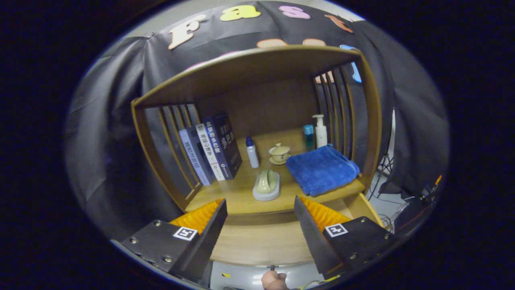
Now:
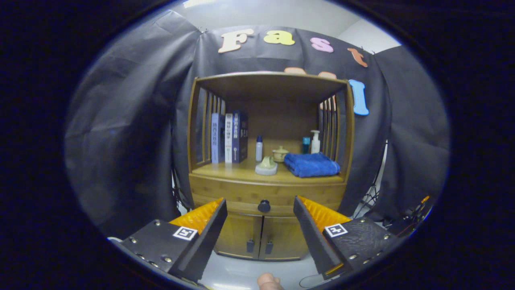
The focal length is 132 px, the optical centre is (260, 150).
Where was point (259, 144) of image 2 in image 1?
[250, 148]
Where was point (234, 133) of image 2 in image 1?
[215, 146]
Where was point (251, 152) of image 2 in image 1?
[245, 155]
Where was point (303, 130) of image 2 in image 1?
[301, 114]
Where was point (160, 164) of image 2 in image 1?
[156, 193]
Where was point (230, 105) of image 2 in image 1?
[202, 106]
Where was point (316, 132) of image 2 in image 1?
[319, 116]
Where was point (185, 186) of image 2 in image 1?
hidden
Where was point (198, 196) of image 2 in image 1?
hidden
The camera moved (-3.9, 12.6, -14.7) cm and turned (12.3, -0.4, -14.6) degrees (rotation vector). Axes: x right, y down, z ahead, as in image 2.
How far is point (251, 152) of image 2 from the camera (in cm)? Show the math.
Match in image 1: (245, 155)
Lens distortion: small
With the camera's turn undone = (245, 155) rotated by (-12.3, 0.4, 14.6) degrees = (241, 180)
Disparity in y = 180 - 152 = 28 px
Pixels from centre = 180 - 150 = 30 px
Depth = (focal length * move down - pixels from centre * move ahead) / disparity = (132 * 12.6 - 30 * (-14.7)) / 28 = (1663.2 - (-441)) / 28 = 2104.2 / 28 = 75.1 cm
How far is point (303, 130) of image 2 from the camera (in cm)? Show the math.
Match in image 1: (301, 114)
Lens distortion: too large to triangulate
Estimated depth ≈ 70.3 cm
